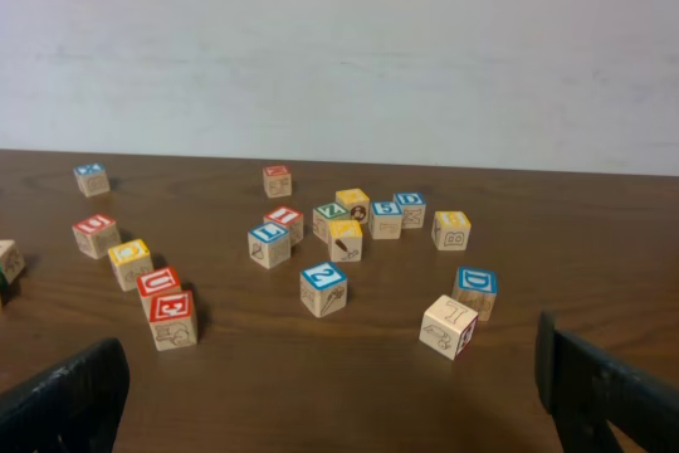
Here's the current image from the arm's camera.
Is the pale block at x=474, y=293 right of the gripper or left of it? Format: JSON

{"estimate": "right"}

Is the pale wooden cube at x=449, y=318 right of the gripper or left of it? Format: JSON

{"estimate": "right"}

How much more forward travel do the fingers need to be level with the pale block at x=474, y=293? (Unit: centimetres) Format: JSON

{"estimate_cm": 20}

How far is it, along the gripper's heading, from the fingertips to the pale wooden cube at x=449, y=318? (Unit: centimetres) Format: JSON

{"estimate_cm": 17}

